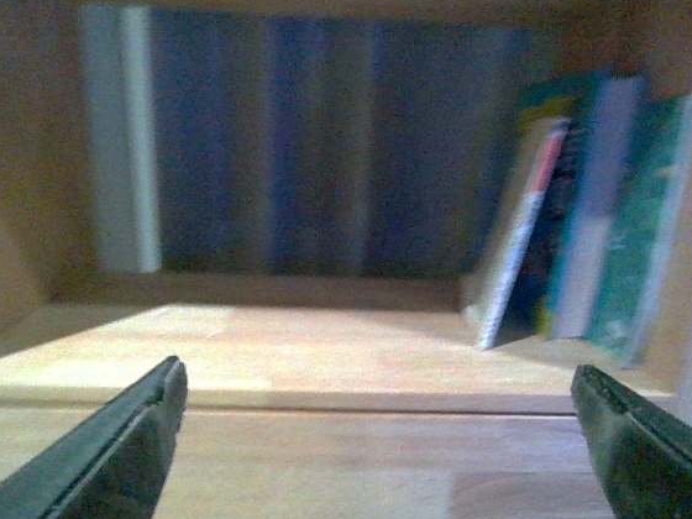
| the teal book at (638, 237) depth | 40.5 centimetres. |
| depth margin point (263, 140) over point (302, 402) | 32.3 centimetres. |
| camera distance difference point (169, 99) vs point (230, 405) | 30.5 centimetres. |
| point (166, 43) distance from viewpoint | 63.8 centimetres. |
| depth at point (247, 465) | 36.1 centimetres. |
